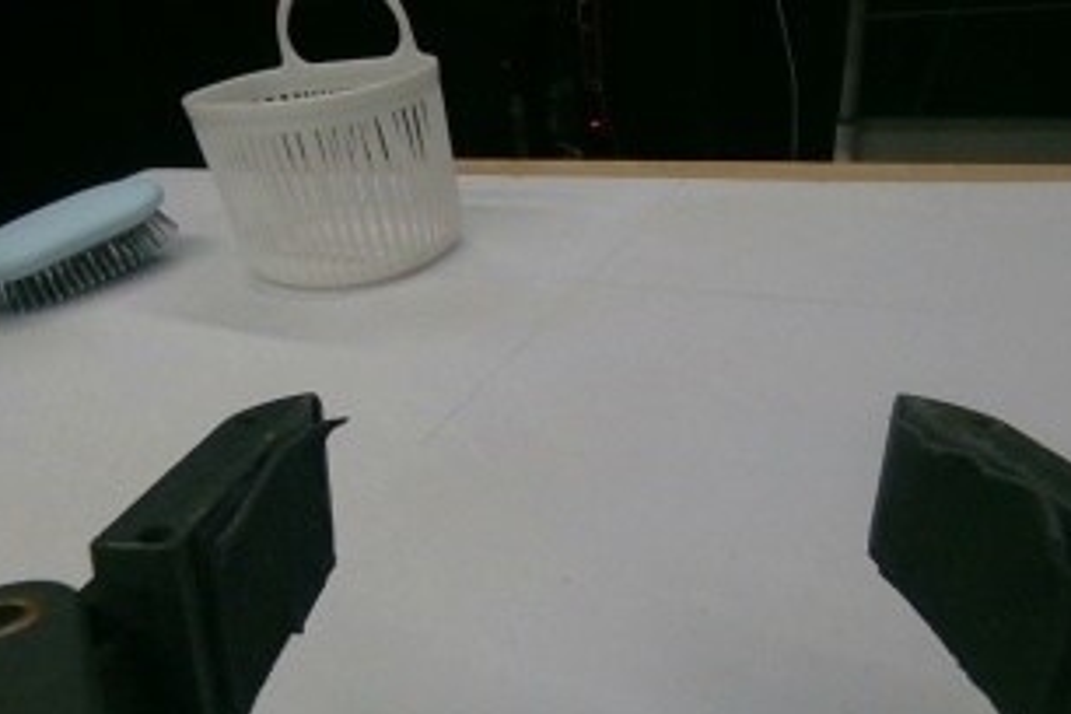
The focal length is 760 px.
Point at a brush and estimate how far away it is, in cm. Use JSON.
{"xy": [61, 253], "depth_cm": 42.4}
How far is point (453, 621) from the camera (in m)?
0.198
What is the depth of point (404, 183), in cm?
37.2
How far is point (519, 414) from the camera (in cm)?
27.4
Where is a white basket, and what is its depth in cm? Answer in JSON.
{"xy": [323, 134], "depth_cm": 34.1}
